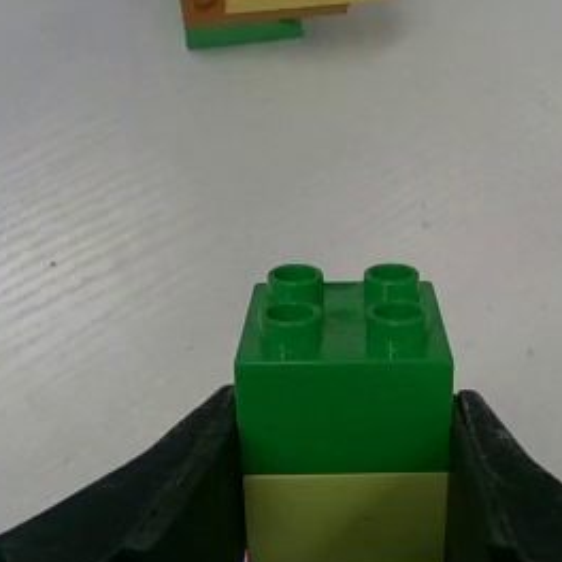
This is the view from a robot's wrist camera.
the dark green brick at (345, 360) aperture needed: 30 millimeters
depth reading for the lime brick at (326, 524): 128 millimeters
